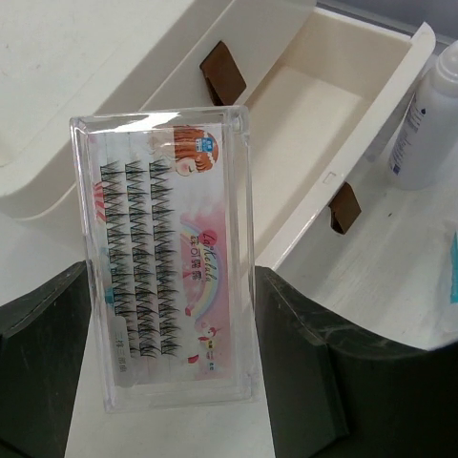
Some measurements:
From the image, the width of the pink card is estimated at 0.062 m.
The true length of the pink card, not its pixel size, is 0.112 m.
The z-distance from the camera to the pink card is 0.142 m.
